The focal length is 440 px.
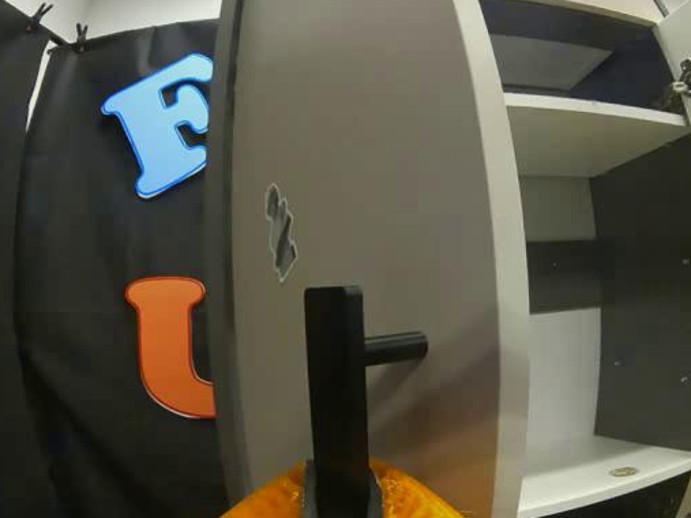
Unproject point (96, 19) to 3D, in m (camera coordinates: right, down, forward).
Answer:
(-0.615, -0.678, 0.794)

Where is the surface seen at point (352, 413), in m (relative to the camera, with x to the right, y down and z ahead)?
(0.002, 0.050, 0.117)

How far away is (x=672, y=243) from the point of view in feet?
1.431

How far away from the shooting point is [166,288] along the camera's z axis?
71.4 centimetres

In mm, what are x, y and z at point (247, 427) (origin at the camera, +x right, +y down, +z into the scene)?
(-70, 134, 281)

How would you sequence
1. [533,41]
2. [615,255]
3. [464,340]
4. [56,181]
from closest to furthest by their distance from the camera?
[464,340] → [533,41] → [615,255] → [56,181]

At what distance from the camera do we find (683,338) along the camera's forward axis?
412 millimetres

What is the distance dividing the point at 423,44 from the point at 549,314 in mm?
592

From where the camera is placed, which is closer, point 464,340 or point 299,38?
point 464,340

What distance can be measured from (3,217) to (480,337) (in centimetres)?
81.3

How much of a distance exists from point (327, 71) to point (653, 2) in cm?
50.0

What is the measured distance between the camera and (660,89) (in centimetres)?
38.7

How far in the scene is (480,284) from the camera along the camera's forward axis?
0.389 ft

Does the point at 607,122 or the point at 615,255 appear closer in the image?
the point at 607,122

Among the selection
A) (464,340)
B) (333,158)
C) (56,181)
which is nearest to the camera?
(464,340)

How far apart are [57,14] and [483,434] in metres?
1.190

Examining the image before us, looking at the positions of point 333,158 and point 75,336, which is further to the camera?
point 75,336

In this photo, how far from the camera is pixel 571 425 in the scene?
0.602 meters

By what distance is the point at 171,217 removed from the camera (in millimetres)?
744

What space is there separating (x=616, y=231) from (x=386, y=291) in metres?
0.573

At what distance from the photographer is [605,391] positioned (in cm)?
58.8

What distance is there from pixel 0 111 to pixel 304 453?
2.771 ft

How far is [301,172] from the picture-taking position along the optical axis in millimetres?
214
